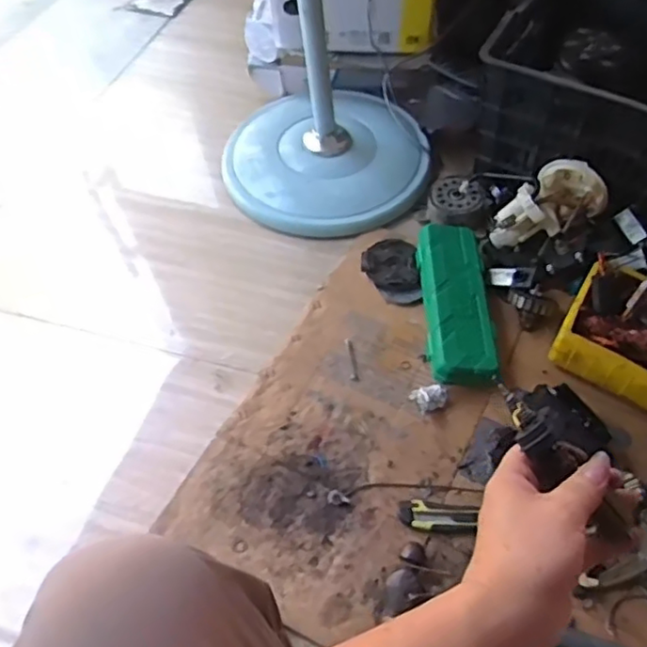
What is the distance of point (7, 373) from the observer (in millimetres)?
1073

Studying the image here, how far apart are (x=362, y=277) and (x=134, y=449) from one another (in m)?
0.430

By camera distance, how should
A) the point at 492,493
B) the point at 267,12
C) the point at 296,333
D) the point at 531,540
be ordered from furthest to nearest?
the point at 267,12
the point at 296,333
the point at 492,493
the point at 531,540

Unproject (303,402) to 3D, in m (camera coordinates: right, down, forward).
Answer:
(-0.026, 0.116, 0.960)

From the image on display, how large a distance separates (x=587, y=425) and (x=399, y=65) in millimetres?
814

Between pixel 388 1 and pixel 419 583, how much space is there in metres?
0.999

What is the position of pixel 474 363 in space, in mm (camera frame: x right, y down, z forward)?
(220, 58, 912)

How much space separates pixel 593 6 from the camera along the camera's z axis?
1194 millimetres

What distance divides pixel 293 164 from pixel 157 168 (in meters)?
0.382

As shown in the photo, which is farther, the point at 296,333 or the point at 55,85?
the point at 55,85

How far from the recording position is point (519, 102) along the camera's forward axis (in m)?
1.023

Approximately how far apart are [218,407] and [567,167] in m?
0.664

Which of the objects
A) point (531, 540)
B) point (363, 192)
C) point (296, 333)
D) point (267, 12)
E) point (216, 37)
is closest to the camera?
point (531, 540)

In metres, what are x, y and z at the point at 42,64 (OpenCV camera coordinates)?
(-0.653, -0.614, 1.599)

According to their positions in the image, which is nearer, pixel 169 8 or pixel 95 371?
pixel 95 371

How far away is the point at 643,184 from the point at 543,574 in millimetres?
861

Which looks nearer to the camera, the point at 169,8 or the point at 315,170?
the point at 315,170

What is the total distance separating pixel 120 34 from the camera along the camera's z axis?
1.615 metres

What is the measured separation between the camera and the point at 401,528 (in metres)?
0.839

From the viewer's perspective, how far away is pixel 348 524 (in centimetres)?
85.5

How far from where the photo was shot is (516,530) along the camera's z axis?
0.349 m

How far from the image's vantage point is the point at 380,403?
36.99 inches

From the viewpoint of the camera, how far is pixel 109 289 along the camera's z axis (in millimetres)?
1126
